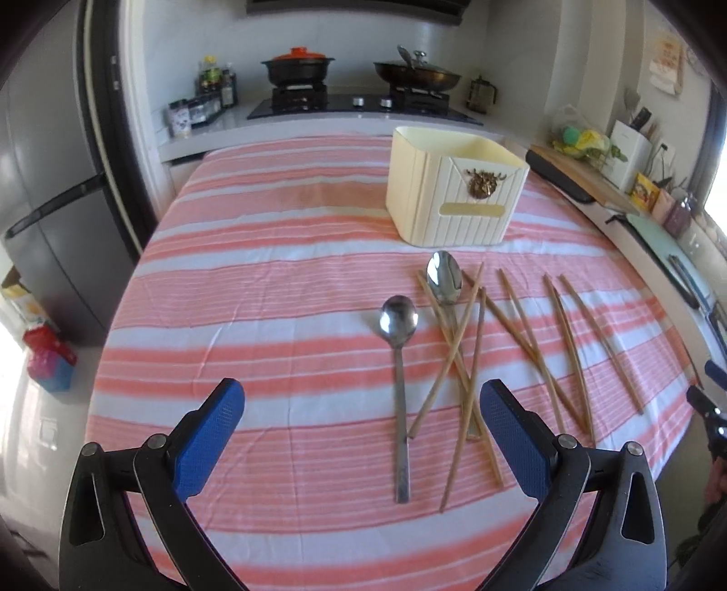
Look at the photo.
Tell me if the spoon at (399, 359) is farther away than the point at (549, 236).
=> no
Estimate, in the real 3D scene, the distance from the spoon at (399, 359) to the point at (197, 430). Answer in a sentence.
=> It's about 187 mm.
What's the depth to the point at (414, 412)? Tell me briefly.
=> Roughly 207 mm.
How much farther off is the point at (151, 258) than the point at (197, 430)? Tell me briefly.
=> About 234 mm.
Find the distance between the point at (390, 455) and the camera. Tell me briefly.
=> About 183 mm.
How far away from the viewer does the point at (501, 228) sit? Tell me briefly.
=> 341 mm from the camera.
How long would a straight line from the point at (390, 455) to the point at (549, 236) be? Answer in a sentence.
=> They're about 438 mm apart.
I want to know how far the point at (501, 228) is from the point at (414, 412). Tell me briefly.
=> 274 mm
